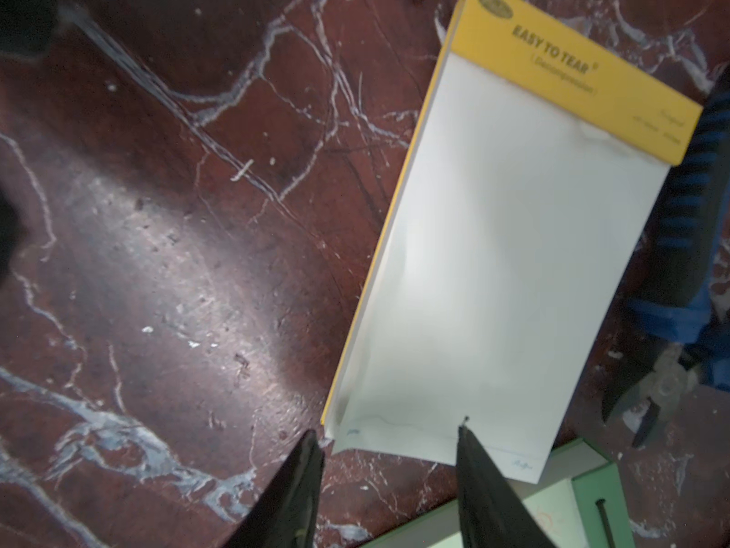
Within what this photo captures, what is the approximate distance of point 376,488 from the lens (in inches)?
5.23

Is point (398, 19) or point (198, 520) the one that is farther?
point (198, 520)

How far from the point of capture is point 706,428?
0.147 m

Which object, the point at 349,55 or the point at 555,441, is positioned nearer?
the point at 349,55

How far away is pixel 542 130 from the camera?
99 mm

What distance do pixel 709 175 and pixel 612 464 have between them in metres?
0.112

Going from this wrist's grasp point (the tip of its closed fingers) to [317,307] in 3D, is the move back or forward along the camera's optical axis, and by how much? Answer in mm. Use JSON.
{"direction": "forward", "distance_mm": 20}

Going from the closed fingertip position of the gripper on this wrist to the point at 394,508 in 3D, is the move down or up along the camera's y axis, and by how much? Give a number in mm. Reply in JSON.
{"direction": "down", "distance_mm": 46}

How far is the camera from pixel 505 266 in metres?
0.106

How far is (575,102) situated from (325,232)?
93mm

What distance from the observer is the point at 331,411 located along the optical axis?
4.40 inches

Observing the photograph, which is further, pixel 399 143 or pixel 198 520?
pixel 198 520

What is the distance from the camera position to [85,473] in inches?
4.74

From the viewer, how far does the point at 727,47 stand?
4.36 inches

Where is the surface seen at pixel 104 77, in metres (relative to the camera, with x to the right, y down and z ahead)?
(-0.078, -0.055, 0.097)

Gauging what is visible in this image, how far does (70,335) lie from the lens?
0.110 metres

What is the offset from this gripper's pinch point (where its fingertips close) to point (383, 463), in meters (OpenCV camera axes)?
(0.001, 0.026, 0.035)

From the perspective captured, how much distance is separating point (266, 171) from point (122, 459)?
11.2 centimetres

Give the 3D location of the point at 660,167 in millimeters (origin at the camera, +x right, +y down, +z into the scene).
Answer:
(108, -36, 104)

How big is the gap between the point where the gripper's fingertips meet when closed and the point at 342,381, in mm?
24

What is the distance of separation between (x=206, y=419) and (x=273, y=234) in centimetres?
7.0

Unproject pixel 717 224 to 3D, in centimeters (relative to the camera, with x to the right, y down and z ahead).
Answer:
(13.1, -1.7, 10.4)

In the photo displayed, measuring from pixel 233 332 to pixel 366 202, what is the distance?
6.5 centimetres

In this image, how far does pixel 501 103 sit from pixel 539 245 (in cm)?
4.7

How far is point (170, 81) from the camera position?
98 millimetres
